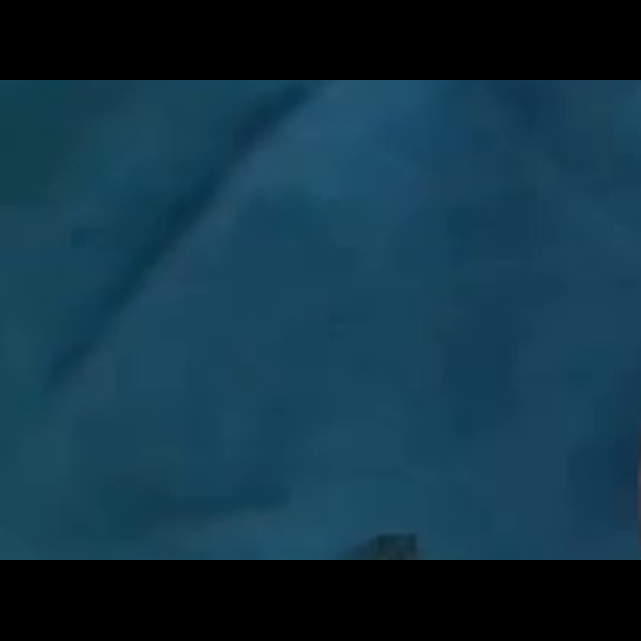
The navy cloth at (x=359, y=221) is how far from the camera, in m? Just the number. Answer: 0.156
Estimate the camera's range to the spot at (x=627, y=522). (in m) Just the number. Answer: 0.158
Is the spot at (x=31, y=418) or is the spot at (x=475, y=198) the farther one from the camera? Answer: spot at (x=31, y=418)
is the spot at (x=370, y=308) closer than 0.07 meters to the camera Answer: no
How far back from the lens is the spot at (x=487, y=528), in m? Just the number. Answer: 0.166
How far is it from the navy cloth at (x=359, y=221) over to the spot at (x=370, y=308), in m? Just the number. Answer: 0.015
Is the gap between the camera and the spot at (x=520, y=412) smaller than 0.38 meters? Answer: yes
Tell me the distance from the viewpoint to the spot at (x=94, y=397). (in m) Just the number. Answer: 0.169
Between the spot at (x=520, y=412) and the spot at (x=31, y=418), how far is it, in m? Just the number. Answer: 0.080
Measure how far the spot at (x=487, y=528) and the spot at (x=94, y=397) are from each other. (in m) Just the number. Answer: 0.067
